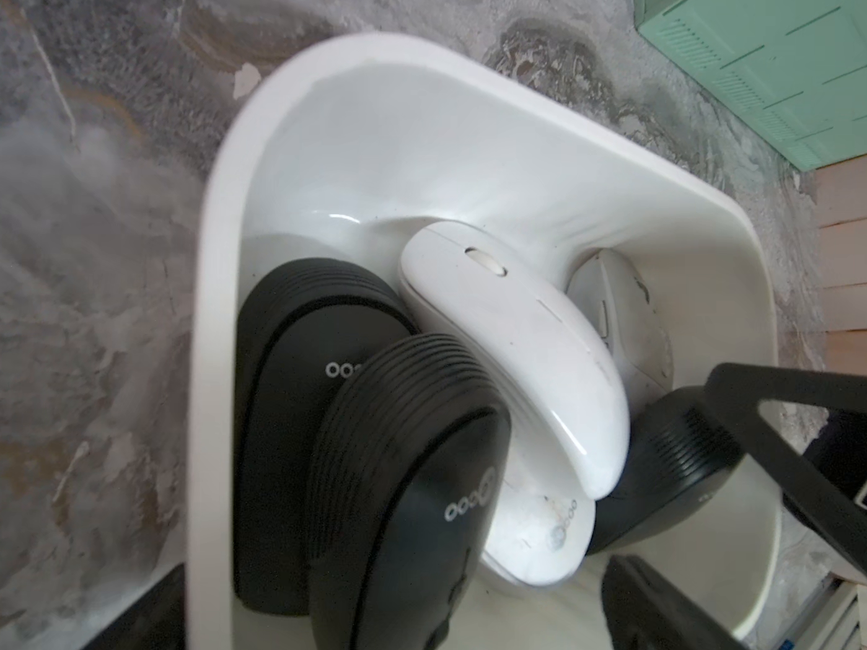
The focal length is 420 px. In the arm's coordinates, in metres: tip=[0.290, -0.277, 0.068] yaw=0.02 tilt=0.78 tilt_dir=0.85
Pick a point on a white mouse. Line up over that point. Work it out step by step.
White mouse: pixel (474, 293)
Spot straight below the gripper: (318, 509)
Error right in the picture ~ 0.034 m
Error up in the picture ~ 0.065 m
Picture right, in the arm's axes = (cos(yaw), sin(yaw)) = (cos(0.02), sin(0.02)) = (1.000, 0.020)
Picture up, in the arm's axes = (-sin(yaw), cos(yaw)) = (-0.020, 1.000)
Move = error right * picture right + error up * picture up = 0.034 * (1.000, 0.020) + 0.065 * (-0.020, 1.000) = (0.033, 0.066) m
Target = tip + move = (0.290, -0.277) + (0.033, 0.066) = (0.323, -0.211) m
Distance to move = sqrt(0.033**2 + 0.066**2) = 0.074 m
Lined up before the move (within 0.02 m)? 0.074 >= 0.02, so no
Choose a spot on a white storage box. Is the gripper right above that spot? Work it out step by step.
White storage box: pixel (383, 138)
Spot straight below the gripper: (318, 509)
Error right in the picture ~ 0.000 m
Error up in the picture ~ 0.102 m
Picture right, in the arm's axes = (cos(yaw), sin(yaw)) = (cos(0.02), sin(0.02)) = (1.000, 0.020)
Picture up, in the arm's axes = (-sin(yaw), cos(yaw)) = (-0.020, 1.000)
Move = error right * picture right + error up * picture up = 0.000 * (1.000, 0.020) + 0.102 * (-0.020, 1.000) = (-0.002, 0.102) m
Target = tip + move = (0.290, -0.277) + (-0.002, 0.102) = (0.288, -0.175) m
Distance to move = sqrt((-0.002)**2 + 0.102**2) = 0.102 m
Lined up (within 0.02 m)? 0.102 >= 0.02, so no
